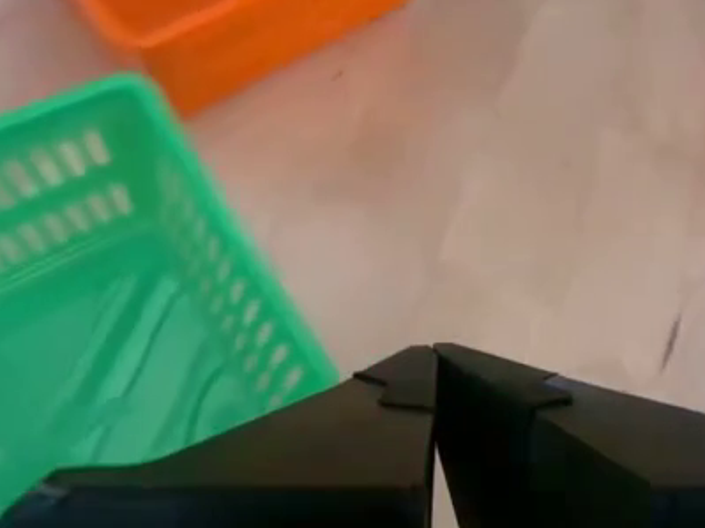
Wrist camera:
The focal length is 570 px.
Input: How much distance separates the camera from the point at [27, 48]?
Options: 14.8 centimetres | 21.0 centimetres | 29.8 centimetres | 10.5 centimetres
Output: 21.0 centimetres
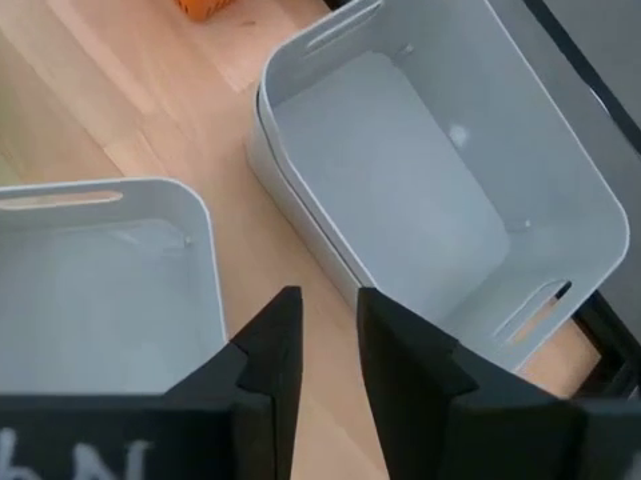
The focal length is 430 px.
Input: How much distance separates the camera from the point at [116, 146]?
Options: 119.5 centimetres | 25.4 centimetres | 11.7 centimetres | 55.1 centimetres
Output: 25.4 centimetres
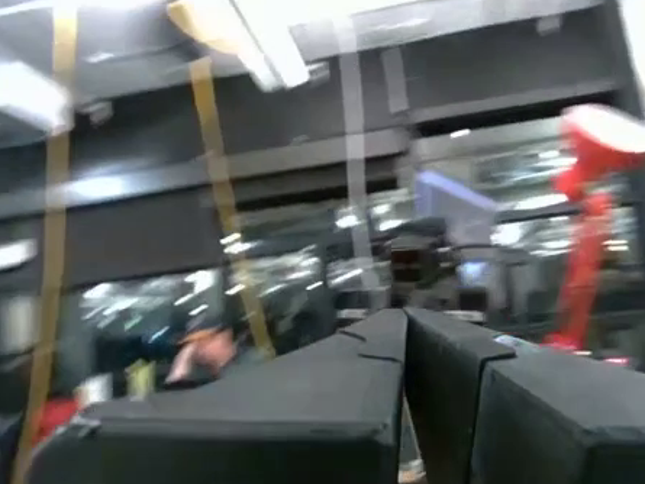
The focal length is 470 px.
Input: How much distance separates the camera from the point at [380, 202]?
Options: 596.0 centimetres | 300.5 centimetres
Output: 300.5 centimetres
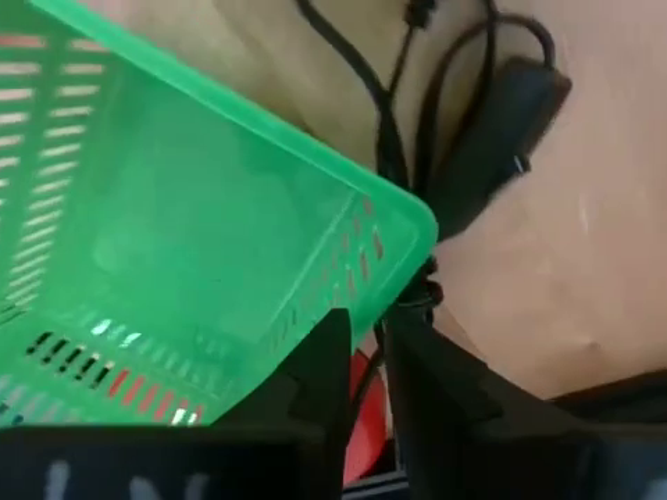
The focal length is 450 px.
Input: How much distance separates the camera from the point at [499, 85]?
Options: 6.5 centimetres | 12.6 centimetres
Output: 12.6 centimetres
